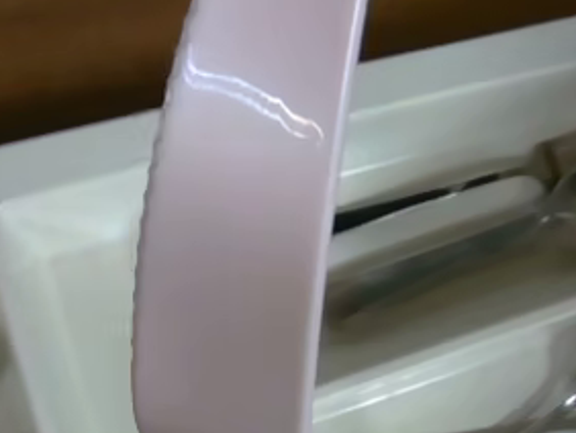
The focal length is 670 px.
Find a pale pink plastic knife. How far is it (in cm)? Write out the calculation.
Location: (197, 284)
Endpoints: (136, 294), (319, 313)
Span in the image = sqrt((319 - 136)^2 + (313 - 294)^2) = 184 px
Physical span ≈ 2.1 cm
Depth = focal length * physical span / span in the image = 670 * 2.1 / 184 = 7.6 cm
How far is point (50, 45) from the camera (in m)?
0.29
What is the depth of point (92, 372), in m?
0.28
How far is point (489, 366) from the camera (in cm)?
31.0
